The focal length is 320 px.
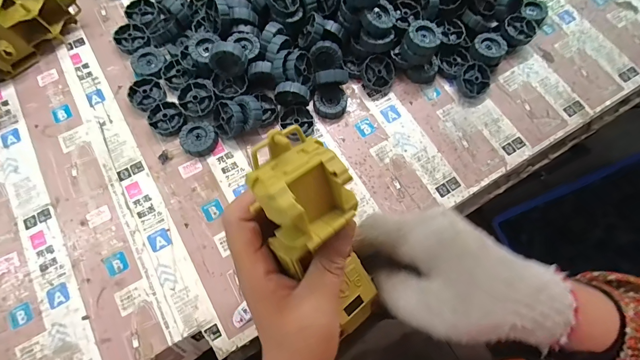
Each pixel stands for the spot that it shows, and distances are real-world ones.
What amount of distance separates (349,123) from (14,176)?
0.371 meters

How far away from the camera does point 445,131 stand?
370mm

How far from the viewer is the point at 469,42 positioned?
1.286ft

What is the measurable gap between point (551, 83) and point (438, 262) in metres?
0.319

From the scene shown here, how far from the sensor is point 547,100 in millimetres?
381

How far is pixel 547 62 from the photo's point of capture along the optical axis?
0.399 m

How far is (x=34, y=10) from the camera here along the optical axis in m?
0.350

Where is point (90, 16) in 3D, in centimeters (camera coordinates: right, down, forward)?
(-29.2, -20.7, 40.6)

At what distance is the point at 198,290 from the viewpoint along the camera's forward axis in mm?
311

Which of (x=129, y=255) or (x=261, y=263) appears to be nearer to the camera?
(x=261, y=263)

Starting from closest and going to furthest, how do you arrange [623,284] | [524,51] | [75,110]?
[623,284] < [75,110] < [524,51]

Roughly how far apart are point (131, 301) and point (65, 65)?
29.4 centimetres

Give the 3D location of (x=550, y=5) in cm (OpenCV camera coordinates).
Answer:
(30.9, -23.3, 42.8)

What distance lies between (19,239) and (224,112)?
0.245 meters

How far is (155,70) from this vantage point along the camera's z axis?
14.67 inches

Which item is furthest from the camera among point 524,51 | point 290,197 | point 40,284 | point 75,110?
point 524,51

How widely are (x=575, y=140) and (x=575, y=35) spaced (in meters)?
0.140

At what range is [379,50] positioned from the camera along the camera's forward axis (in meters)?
0.372

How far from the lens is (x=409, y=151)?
14.28 inches

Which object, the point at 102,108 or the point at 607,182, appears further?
the point at 607,182

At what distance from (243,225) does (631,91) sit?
1.573ft

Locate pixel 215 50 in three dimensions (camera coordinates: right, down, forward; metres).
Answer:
(-0.107, -0.133, 0.328)
